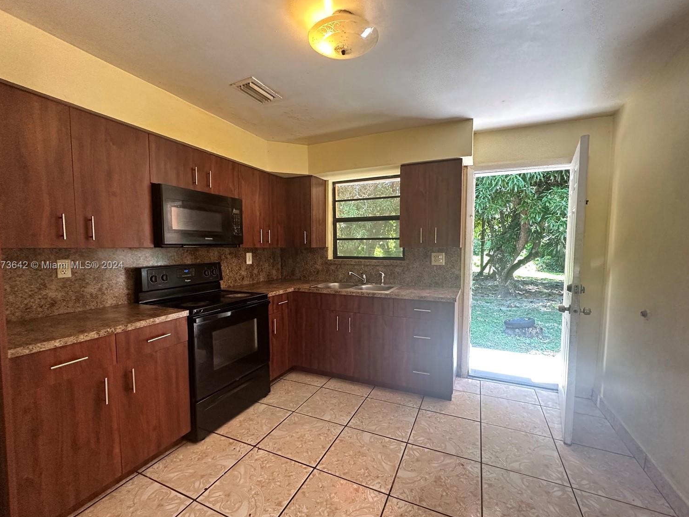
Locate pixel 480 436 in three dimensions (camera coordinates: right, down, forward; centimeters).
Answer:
(96, 126, 198)

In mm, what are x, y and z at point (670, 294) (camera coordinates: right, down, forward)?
(1780, 200, 1545)

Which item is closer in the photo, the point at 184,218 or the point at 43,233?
the point at 43,233

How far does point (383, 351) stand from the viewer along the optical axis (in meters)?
2.64

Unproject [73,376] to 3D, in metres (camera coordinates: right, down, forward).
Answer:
(-1.30, 0.57, 1.36)

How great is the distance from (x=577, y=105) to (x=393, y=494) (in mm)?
3003

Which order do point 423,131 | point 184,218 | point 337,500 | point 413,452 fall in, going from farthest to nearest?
point 423,131, point 184,218, point 413,452, point 337,500

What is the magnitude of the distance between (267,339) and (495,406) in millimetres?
2036

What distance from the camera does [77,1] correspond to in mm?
1309

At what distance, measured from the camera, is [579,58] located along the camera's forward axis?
1672mm

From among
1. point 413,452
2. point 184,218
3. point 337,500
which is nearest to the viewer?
point 337,500

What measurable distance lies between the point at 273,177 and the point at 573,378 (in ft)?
10.3

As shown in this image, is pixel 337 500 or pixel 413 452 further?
pixel 413 452

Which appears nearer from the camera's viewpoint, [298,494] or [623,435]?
[298,494]

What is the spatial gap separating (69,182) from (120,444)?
1.48 metres

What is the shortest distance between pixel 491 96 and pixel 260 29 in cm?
162

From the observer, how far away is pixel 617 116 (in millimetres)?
2337

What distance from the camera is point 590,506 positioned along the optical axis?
142 centimetres

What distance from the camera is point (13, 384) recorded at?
119 cm

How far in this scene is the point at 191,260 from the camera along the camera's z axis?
2582 mm

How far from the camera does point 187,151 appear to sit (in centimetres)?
225

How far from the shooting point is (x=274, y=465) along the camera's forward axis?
1706mm

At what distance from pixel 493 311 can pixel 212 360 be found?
510cm
